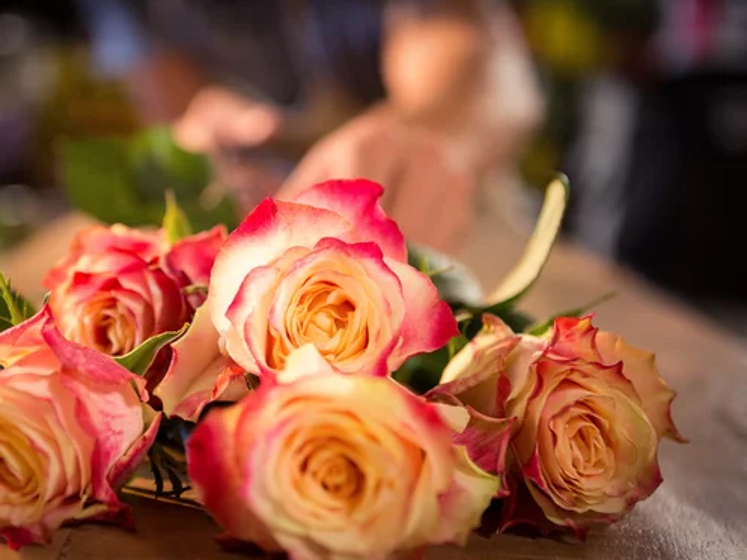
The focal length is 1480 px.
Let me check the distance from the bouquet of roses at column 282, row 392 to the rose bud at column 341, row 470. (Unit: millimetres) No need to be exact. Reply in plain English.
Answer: As the crow flies, the bouquet of roses at column 282, row 392 to the rose bud at column 341, row 470 is 20 mm.
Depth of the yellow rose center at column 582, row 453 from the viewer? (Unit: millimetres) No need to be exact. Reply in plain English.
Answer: Along the camera's viewing axis, the yellow rose center at column 582, row 453 is 334 mm out.
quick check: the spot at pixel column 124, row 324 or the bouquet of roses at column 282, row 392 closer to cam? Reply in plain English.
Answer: Comparing how far the spot at pixel column 124, row 324 and the bouquet of roses at column 282, row 392 are from the camera, the nearer is the bouquet of roses at column 282, row 392.
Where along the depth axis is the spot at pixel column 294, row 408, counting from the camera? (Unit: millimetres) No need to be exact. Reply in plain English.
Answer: The range from the camera to the spot at pixel column 294, row 408 is 292 mm.
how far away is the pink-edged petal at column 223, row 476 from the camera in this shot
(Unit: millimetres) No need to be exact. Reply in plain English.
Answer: From the look of it, the pink-edged petal at column 223, row 476 is 299 mm from the camera.
